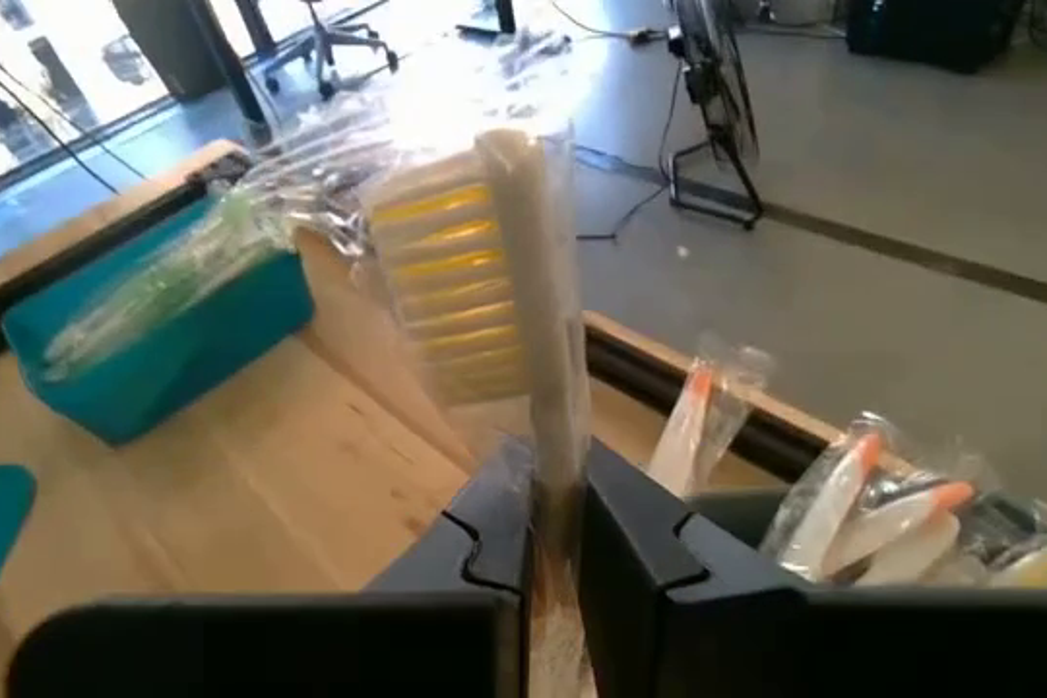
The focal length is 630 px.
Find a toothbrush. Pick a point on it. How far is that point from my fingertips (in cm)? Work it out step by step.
Where the fingertips would meet: at (557, 456), depth ≈ 10.9 cm
Toothbrush: at (898, 516), depth ≈ 20.2 cm
Forward = object depth - fingertip depth = 20.2 - 10.9 = 9.3 cm
Right of the fingertips ≈ 12.0 cm
Down from the fingertips ≈ 3.6 cm
Distance = √(forward² + right² + down²) = √(9.3² + 12.0² + 3.6²) = 15.6 cm
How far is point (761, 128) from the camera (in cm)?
220.0
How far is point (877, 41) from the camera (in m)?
2.379
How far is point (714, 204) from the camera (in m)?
1.874
